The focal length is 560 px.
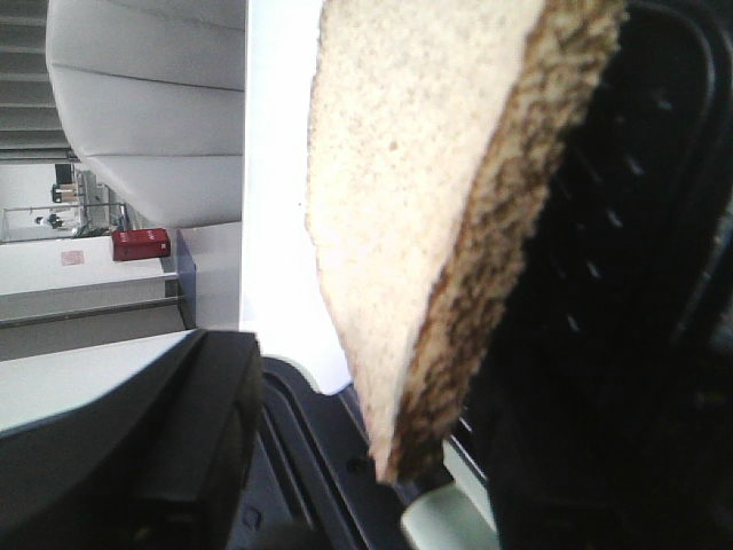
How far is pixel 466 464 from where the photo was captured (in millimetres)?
158

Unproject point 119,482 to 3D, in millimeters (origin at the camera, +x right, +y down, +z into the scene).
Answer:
(-32, 30, 72)

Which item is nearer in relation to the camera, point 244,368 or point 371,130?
point 244,368

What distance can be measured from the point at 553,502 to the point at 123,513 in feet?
0.18

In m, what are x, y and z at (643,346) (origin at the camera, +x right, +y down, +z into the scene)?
(0.053, 0.019, 0.109)

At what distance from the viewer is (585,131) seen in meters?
0.12

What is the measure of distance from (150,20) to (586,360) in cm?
98.5

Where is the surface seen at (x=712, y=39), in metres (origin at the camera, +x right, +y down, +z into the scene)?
(0.055, -0.033, 0.090)

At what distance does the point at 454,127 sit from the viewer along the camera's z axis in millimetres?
101

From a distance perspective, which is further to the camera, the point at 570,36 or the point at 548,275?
the point at 548,275

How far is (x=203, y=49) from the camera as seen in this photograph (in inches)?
38.76

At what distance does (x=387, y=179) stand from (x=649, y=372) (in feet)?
0.22

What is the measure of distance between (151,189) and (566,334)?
100.0 cm

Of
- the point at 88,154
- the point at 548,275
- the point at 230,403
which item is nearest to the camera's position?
the point at 230,403

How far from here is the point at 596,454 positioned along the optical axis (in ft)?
0.27

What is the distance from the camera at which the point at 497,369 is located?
102mm

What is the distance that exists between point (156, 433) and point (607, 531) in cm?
6.3

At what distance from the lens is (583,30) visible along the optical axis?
0.08 metres

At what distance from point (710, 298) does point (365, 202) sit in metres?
0.08

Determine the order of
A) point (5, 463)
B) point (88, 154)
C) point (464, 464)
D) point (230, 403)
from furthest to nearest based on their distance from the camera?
point (88, 154) > point (464, 464) > point (230, 403) > point (5, 463)

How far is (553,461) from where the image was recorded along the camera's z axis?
0.261 ft

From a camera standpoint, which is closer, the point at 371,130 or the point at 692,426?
the point at 692,426

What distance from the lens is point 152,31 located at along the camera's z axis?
3.095ft
